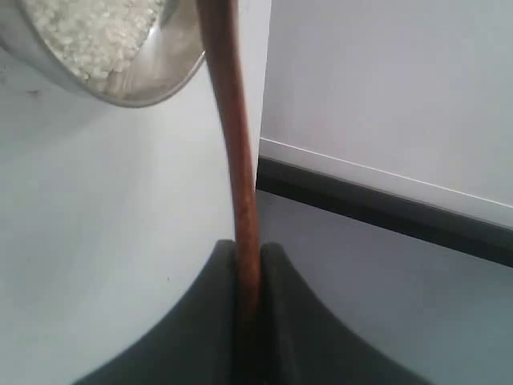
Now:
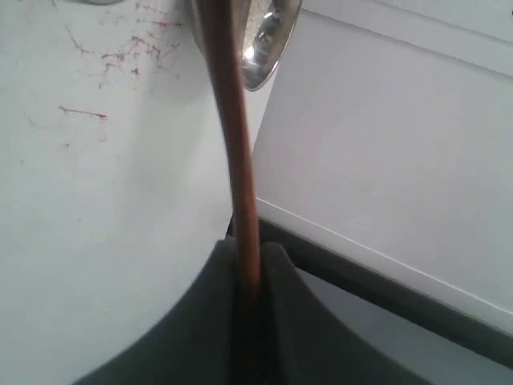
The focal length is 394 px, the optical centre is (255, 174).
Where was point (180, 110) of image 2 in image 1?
[64, 131]
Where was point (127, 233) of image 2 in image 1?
[27, 342]
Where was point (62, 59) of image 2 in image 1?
out of view
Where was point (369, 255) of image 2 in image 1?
[427, 197]
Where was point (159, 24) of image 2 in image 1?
out of view
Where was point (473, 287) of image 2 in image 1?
out of view
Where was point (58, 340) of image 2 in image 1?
out of view
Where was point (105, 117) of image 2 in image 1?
out of view
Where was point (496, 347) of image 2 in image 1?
out of view
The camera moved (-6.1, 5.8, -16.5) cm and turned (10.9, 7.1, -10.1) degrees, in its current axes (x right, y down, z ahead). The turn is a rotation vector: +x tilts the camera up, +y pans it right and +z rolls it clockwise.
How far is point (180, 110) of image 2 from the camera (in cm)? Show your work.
Same point in image 1: (64, 131)
Lens distortion: small
Without the rotation = (64, 131) rotated by (-10.9, -7.1, 10.1) degrees = (7, 166)
Shift in x = 7 - 180 = -173 px
Pixels from centre = 7 - 255 = -248 px
Depth = (focal length * move right - pixels from centre * move ahead) / shift = (394 * (-6.1) - (-248) * (-16.5)) / (-173) = (-2403.4 - 4092) / (-173) = -6495.4 / (-173) = 37.5 cm
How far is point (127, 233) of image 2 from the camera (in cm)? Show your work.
Same point in image 1: (27, 342)
Lens distortion: small
Without the rotation = (27, 342) rotated by (-10.9, -7.1, 10.1) degrees = (-113, 403)
Shift in x = -113 - 127 = -240 px
Pixels from centre = -113 - 255 = -368 px
Depth = (focal length * move right - pixels from centre * move ahead) / shift = (394 * (-6.1) - (-368) * (-16.5)) / (-240) = (-2403.4 - 6072) / (-240) = -8475.4 / (-240) = 35.3 cm
